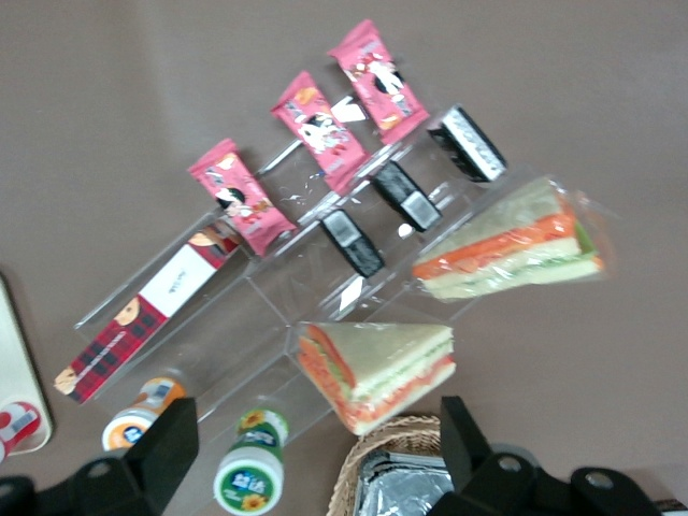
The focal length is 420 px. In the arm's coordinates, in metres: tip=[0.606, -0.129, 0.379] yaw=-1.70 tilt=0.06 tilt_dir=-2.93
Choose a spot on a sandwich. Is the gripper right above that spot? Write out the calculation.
Sandwich: at (509, 243)
Going straight down, the gripper lands at: (336, 245)
Gap right in the picture: about 0.134 m
Gap up in the picture: about 0.033 m
Picture right, in the arm's axes = (cos(yaw), sin(yaw)) = (cos(-1.70), sin(-1.70)) = (-0.129, -0.992)
Picture up, in the arm's axes = (-sin(yaw), cos(yaw)) = (0.992, -0.129)
Move = gap right * picture right + gap up * picture up = 0.134 * (-0.129, -0.992) + 0.033 * (0.992, -0.129) = (0.015, -0.137) m
Target = tip + move = (0.606, -0.129) + (0.015, -0.137) = (0.621, -0.266) m
Distance to move = sqrt(0.015^2 + (-0.137)^2) = 0.138 m
Lined up (within 0.02 m)? 0.138 >= 0.02, so no
